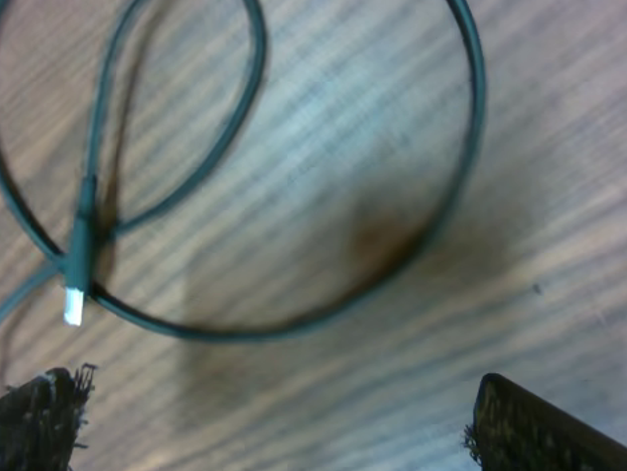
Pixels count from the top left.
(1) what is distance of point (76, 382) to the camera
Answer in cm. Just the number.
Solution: 15.7
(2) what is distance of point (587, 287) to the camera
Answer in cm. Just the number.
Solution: 13.4
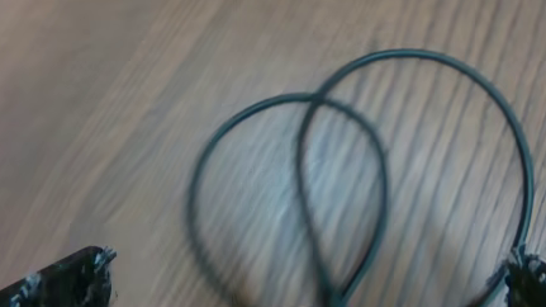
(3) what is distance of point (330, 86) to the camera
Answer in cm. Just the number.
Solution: 21.9
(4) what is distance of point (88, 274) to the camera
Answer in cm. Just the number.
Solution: 9.3
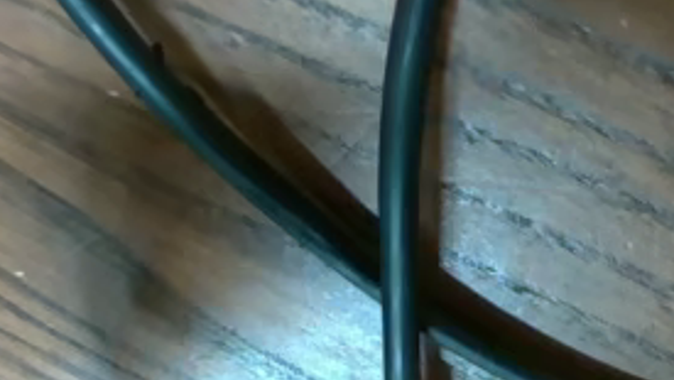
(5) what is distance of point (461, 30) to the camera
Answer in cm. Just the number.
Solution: 7.4
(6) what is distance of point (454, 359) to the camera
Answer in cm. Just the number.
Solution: 9.2
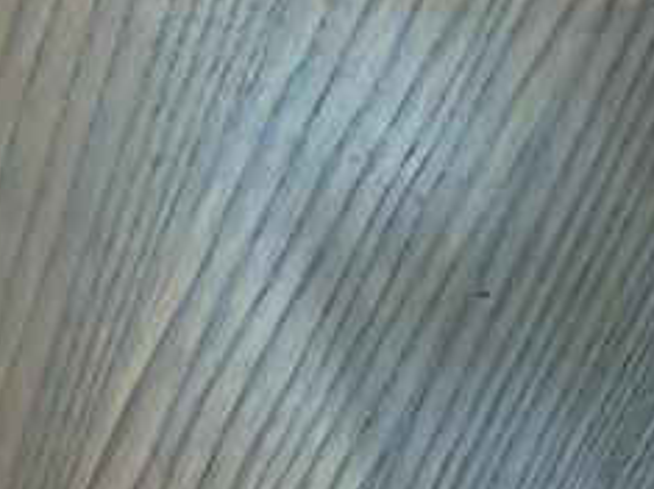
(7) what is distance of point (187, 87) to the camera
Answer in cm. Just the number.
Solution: 23.6
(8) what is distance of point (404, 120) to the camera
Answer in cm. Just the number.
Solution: 22.5
